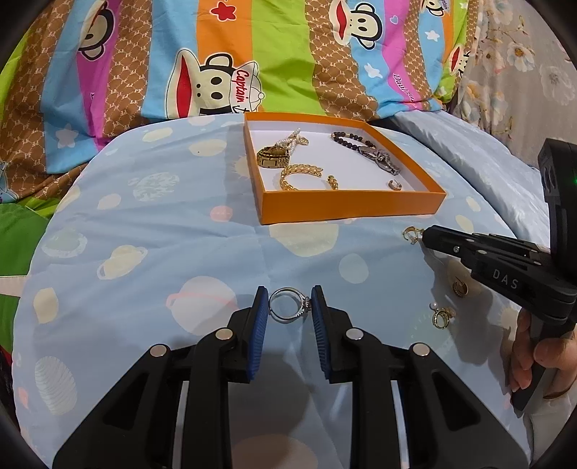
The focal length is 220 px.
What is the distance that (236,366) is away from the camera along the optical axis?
2.49 inches

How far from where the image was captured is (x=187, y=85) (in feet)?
1.13

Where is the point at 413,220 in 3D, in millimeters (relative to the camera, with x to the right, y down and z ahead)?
(132, -15, 207)

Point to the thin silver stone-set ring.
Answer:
(289, 304)

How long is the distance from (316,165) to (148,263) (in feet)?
0.68

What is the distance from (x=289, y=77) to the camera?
0.43 metres

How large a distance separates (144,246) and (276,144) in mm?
188

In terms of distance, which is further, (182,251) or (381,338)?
(182,251)

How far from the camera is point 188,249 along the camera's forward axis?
151mm

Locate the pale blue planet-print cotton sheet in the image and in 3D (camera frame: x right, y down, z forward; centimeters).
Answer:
(144, 235), at (-11.6, 0.1, 15.2)

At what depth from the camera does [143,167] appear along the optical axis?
214mm

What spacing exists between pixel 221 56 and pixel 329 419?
57.2 cm

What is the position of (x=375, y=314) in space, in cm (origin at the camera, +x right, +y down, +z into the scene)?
(5.8, 5.4, 13.4)

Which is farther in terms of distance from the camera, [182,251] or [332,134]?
[332,134]

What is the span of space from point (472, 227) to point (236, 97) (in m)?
0.49

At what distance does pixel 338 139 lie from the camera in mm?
314

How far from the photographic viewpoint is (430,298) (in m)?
0.14

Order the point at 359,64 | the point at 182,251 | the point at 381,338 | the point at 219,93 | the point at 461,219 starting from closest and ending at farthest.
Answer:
the point at 381,338, the point at 182,251, the point at 461,219, the point at 219,93, the point at 359,64

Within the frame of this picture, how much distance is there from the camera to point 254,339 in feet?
0.26
